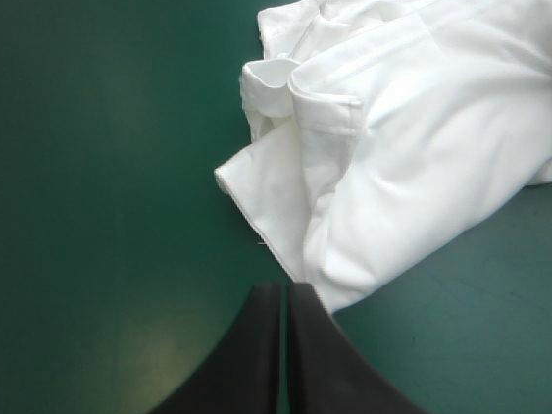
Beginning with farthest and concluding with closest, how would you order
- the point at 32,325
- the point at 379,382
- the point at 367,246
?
the point at 32,325 > the point at 367,246 > the point at 379,382

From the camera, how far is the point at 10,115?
0.401 meters

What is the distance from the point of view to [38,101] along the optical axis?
399 mm

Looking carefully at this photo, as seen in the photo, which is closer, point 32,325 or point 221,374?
point 221,374

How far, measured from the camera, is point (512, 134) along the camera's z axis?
11.82 inches

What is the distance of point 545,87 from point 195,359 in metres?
0.295

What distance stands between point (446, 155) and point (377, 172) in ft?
0.143

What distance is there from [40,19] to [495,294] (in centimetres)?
41.8

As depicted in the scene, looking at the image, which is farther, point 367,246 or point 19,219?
point 19,219

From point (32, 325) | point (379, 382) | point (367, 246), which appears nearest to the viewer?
point (379, 382)

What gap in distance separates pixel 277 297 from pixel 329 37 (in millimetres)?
274

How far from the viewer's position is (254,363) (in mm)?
82

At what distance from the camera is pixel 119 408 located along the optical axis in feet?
1.139

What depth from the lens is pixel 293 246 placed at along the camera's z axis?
32.8 cm

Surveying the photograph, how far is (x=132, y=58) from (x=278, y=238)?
197 millimetres

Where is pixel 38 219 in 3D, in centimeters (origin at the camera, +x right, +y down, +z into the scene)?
(-18.3, 0.9, 38.1)

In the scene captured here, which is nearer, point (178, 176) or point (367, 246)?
point (367, 246)

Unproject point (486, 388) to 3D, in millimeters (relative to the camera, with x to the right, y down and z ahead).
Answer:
(134, 116, 315)

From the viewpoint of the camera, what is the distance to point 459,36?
305 mm

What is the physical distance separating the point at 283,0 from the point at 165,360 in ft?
0.943

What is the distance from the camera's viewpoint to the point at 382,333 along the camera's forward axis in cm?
32.9

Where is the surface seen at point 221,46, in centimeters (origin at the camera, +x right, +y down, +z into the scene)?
(-4.4, -12.8, 38.4)

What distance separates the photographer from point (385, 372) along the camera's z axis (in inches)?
12.79
